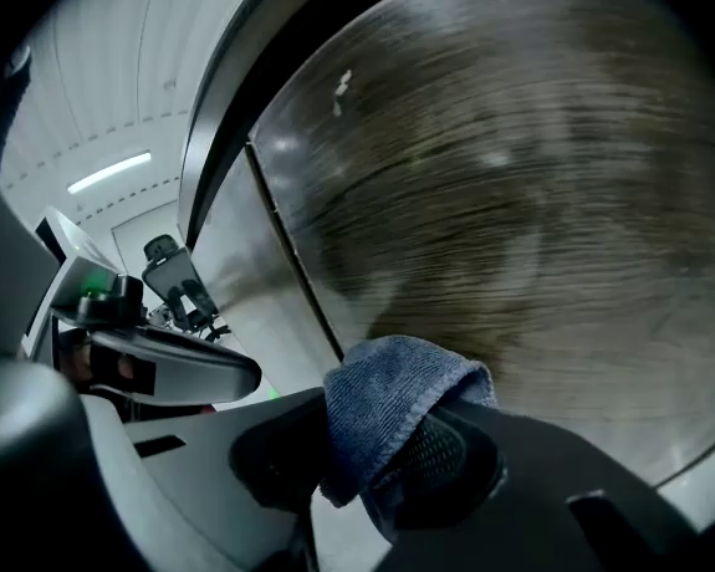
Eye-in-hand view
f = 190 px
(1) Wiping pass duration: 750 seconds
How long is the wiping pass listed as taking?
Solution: The wiping pass is listed as taking 750 seconds.
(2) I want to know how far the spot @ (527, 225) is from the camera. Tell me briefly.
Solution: 43 millimeters or so.
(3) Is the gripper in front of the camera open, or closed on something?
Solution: The gripper is closed on a cloth.
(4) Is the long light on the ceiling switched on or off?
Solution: The ceiling light is switched on.
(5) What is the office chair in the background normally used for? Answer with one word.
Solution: Sitting
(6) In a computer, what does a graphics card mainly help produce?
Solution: Images on the screen
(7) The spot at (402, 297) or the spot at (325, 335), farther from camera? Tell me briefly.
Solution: Looks like the spot at (325, 335).
